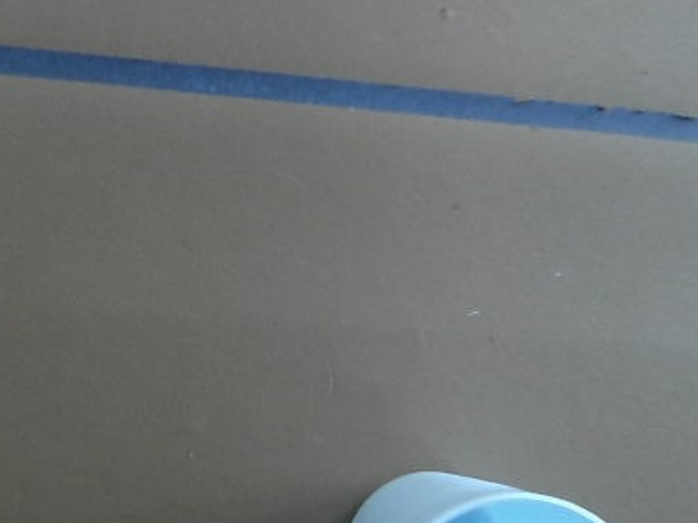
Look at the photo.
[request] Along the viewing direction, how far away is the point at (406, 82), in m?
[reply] Approximately 0.30 meters
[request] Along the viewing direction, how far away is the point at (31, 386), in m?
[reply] Approximately 0.27 meters
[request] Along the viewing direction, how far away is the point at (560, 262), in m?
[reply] Approximately 0.30 meters
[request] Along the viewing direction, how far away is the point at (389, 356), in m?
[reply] Approximately 0.29 meters
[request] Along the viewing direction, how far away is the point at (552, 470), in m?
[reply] Approximately 0.30 meters
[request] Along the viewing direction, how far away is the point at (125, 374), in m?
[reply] Approximately 0.27 meters
